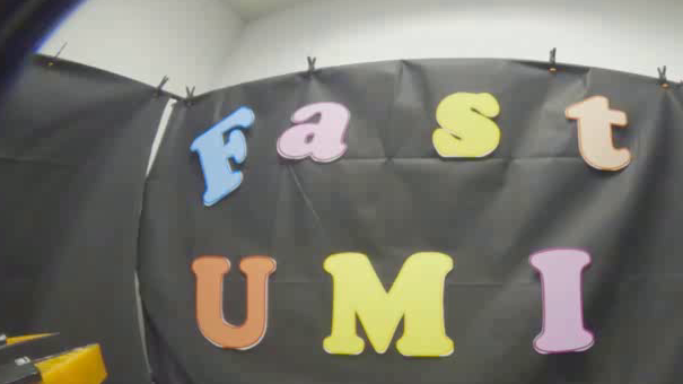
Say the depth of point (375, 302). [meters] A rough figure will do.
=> 0.90 meters
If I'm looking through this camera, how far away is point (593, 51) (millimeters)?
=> 968 millimeters
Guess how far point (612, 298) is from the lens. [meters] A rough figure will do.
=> 0.68 meters
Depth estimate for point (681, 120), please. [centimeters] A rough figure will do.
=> 74 centimeters
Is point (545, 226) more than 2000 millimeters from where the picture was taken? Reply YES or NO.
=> NO
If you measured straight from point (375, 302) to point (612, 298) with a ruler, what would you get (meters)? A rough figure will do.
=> 0.63 meters
